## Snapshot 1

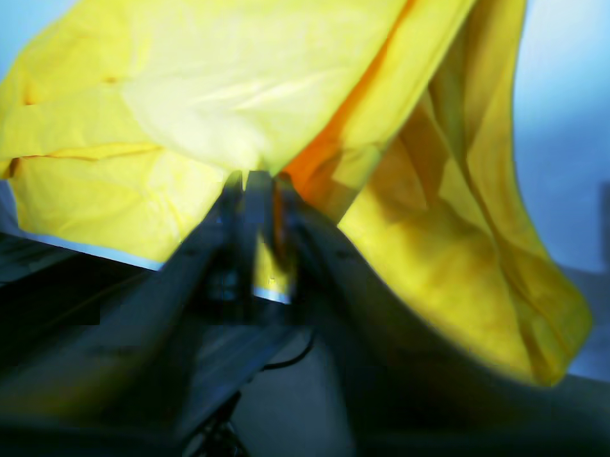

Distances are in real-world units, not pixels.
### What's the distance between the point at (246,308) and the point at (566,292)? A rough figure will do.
Around 132 millimetres, point to point.

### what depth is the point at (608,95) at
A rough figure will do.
The depth is 136 millimetres.

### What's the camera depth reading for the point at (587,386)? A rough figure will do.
Somewhere near 159 millimetres.

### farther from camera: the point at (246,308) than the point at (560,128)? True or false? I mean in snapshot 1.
False.

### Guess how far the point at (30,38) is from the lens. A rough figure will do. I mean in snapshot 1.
That's 356 millimetres.

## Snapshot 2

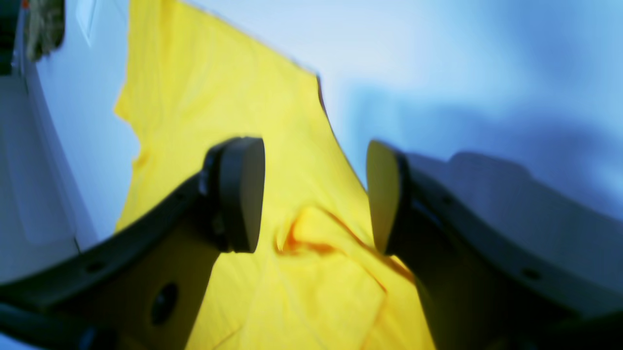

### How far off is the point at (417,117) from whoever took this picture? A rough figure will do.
Depth: 171 millimetres.

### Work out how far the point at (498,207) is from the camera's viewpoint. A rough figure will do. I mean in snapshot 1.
Depth: 147 millimetres.

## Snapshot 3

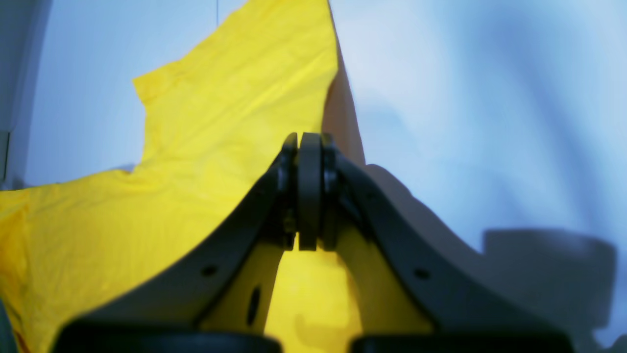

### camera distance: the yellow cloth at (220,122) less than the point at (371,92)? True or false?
False.

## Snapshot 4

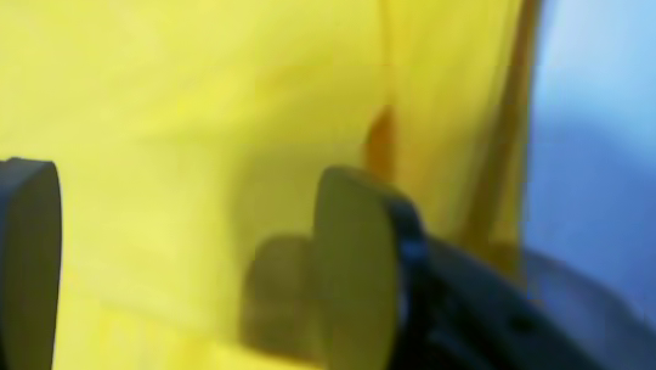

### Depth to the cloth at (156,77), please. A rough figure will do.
It's 219 millimetres away.

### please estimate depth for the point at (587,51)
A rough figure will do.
I'd estimate 177 millimetres.

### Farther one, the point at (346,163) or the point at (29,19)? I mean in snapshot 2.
The more distant is the point at (29,19).

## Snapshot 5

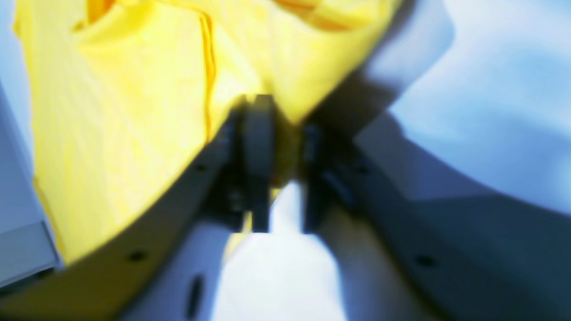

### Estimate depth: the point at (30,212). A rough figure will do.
Around 695 millimetres.

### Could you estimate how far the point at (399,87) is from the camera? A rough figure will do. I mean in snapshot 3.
It's about 153 millimetres away.

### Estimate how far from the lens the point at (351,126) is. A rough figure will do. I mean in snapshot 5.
I'd estimate 105 millimetres.

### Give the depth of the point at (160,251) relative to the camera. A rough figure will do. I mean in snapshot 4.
220 millimetres.

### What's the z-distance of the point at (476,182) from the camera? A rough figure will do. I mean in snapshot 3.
Estimated at 129 millimetres.

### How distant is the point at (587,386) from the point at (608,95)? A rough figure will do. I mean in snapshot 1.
Estimated: 116 millimetres.

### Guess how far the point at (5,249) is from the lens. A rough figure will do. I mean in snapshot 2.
About 601 millimetres.

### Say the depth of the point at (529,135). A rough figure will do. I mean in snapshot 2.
137 millimetres or so.

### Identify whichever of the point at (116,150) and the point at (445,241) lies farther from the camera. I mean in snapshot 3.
the point at (116,150)

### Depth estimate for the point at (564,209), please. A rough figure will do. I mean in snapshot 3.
Roughly 113 millimetres.

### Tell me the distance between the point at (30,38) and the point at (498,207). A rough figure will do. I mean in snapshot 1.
Approximately 481 millimetres.

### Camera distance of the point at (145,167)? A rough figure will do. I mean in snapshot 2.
Roughly 413 millimetres from the viewpoint.

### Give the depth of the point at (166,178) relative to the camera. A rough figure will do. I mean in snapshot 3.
I'd say 240 millimetres.

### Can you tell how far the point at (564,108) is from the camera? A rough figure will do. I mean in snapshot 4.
Close to 179 millimetres.

